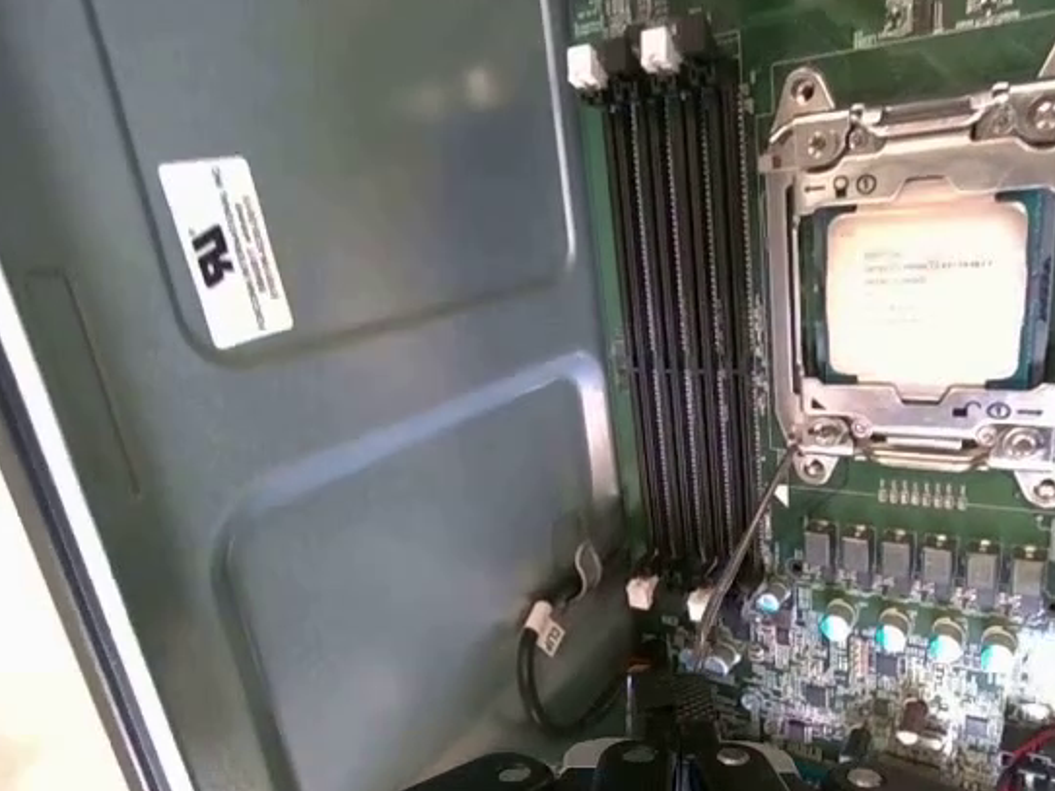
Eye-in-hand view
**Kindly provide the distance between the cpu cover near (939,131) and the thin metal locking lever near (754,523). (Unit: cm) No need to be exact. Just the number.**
11

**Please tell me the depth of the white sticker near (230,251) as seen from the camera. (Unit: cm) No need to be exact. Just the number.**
13

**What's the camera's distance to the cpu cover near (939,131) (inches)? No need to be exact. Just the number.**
6

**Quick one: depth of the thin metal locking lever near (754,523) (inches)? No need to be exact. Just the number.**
9

